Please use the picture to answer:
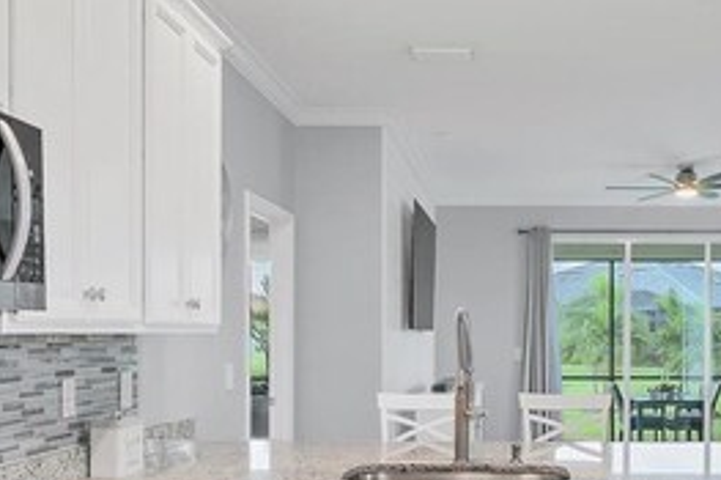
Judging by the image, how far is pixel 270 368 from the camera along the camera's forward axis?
17.5 ft

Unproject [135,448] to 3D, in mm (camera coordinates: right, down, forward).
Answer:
(-682, 652, 2976)

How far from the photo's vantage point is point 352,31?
4.25 meters

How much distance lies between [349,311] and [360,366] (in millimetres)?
329

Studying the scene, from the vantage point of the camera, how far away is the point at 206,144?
10.2ft

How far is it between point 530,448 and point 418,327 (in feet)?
11.8

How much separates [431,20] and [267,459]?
1961 millimetres

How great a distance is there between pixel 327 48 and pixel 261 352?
1.79 m

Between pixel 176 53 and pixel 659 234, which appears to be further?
pixel 659 234

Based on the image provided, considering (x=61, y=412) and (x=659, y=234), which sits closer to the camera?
(x=61, y=412)

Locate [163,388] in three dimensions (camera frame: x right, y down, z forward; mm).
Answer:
(-708, 554, 3547)

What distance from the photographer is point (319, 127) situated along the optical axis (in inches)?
225

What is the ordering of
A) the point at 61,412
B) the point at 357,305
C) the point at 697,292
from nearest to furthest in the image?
the point at 61,412 → the point at 357,305 → the point at 697,292

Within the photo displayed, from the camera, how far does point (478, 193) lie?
347 inches

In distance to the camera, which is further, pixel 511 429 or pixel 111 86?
pixel 511 429

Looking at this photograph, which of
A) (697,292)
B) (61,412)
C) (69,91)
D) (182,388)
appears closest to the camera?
(69,91)

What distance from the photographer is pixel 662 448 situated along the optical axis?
326 cm

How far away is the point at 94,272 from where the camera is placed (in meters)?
2.33

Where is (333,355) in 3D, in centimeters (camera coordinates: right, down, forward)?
(-15, 68, 548)

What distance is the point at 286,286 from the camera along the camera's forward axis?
5.39 meters

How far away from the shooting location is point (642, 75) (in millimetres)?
4727

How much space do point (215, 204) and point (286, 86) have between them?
6.85 ft

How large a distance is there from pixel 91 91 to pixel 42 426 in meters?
0.95
